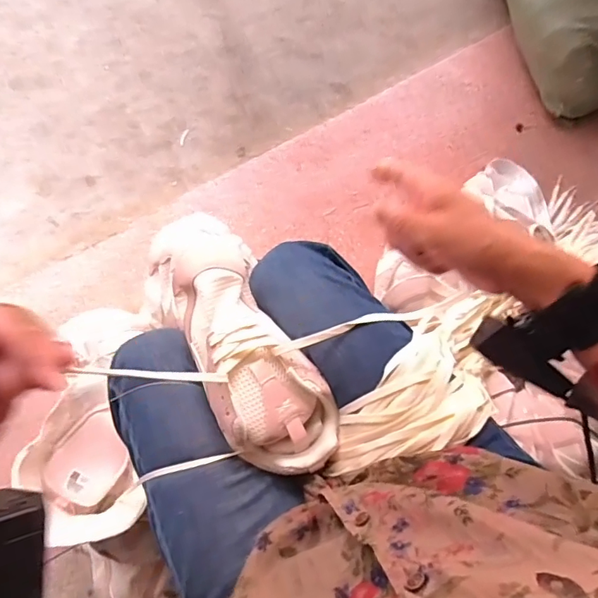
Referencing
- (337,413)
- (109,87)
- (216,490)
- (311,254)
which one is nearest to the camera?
(216,490)

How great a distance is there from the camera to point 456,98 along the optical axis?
1045mm

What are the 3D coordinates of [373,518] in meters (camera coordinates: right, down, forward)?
(0.054, 0.159, 0.349)

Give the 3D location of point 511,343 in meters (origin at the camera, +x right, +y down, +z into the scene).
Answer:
(0.151, 0.032, 0.341)

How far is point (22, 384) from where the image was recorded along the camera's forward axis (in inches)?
8.76

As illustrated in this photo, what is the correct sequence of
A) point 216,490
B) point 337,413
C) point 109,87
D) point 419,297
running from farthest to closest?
point 109,87 > point 419,297 > point 337,413 > point 216,490

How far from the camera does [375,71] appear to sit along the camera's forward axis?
109.3cm

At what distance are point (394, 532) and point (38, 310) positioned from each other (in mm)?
838

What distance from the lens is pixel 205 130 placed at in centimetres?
105.5

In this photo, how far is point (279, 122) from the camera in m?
1.056

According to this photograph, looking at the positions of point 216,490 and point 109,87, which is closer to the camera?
point 216,490

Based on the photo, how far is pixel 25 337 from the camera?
0.227m

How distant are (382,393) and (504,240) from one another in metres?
0.189

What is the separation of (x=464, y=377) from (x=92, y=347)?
1.525ft

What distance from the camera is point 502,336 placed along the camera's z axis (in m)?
0.342

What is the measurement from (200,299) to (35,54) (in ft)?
3.507

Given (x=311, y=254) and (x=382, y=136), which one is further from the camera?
(x=382, y=136)

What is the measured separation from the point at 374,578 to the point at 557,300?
0.704ft

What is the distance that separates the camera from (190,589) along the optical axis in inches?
16.65

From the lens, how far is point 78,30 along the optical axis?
1178mm

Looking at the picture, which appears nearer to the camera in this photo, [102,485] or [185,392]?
[185,392]

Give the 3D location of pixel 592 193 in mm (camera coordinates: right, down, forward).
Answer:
(634, -229, 1042)

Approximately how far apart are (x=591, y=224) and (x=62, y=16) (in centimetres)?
132.1
